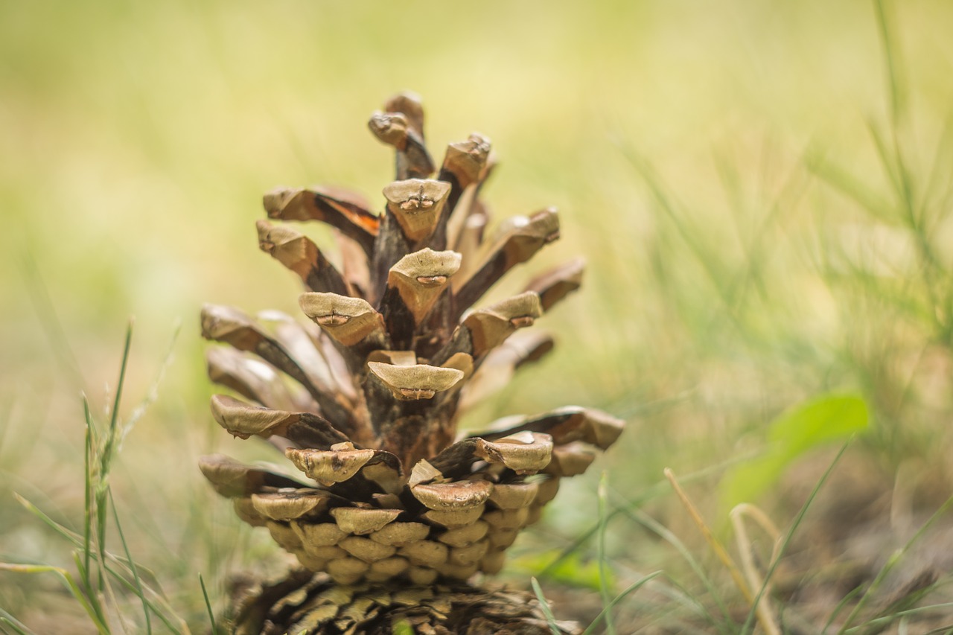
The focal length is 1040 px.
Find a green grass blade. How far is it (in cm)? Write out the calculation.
Location: (88, 490)
Opposite edges: (84, 394), (88, 587)
Apparent span = sqrt((88 - 84)**2 + (587 - 394)**2) = 193 px
True span ~ 2.0 cm
Distance = focal length * true span / apparent span = 1040 * 2.0 / 193 = 10.8 cm
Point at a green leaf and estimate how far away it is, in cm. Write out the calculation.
Location: (794, 444)
Opposite edges: (721, 496), (861, 397)
Apparent span = sqrt((861 - 721)**2 + (496 - 397)**2) = 171 px
True span ~ 2.3 cm
Distance = focal length * true span / apparent span = 1040 * 2.3 / 171 = 14.0 cm
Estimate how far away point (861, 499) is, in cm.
16.3
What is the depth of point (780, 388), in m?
0.176
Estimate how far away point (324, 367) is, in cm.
12.9
